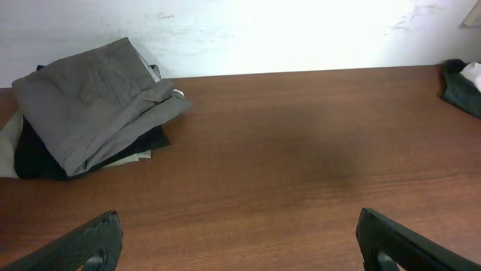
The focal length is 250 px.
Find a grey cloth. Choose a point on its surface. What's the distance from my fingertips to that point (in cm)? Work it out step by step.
Where the fingertips would meet: at (239, 222), depth ≈ 9.5 cm
Grey cloth: at (94, 102), depth ≈ 49.7 cm
Ahead = object depth − fingertip depth = 49.7 − 9.5 = 40.2 cm
Right of the fingertips ≈ -30.1 cm
Down from the fingertips ≈ -10.3 cm
Straight-line distance = √(ahead² + right² + down²) = √(40.2² + (-30.1)² + (-10.3)²) = 51.3 cm
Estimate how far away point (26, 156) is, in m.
0.432
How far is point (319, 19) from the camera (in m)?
0.642
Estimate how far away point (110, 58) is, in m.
0.543
